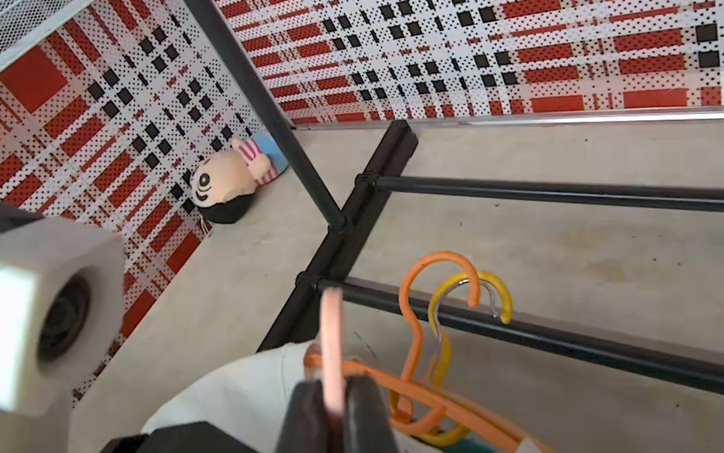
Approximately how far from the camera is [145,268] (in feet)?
2.695

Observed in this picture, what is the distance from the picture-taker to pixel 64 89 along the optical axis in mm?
678

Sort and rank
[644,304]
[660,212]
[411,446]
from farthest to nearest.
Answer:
[660,212] > [644,304] > [411,446]

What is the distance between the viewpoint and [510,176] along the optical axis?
632 millimetres

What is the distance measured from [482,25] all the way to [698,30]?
0.775 feet

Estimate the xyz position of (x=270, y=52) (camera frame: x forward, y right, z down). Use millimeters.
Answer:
(868, -166, -296)

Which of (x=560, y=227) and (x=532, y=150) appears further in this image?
(x=532, y=150)

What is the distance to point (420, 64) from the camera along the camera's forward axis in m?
0.751

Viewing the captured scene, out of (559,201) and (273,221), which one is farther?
(273,221)

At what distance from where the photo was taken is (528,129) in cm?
67.2

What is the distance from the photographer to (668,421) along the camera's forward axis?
1.353 feet

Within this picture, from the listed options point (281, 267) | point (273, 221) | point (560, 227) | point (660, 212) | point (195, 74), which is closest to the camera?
point (660, 212)

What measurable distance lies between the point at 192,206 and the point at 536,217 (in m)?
0.577

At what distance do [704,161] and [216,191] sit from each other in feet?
2.037

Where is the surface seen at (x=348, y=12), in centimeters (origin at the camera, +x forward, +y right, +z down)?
(72.5, -2.1, -30.5)

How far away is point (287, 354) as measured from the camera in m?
0.398

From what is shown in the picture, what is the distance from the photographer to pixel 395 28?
0.717m

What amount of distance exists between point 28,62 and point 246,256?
1.297 feet

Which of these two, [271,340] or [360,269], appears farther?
[360,269]

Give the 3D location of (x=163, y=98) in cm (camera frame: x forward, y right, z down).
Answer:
(80.6, -33.4, -20.3)

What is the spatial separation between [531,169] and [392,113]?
30.5 centimetres

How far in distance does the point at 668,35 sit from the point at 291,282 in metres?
0.527

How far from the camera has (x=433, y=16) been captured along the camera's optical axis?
671 millimetres
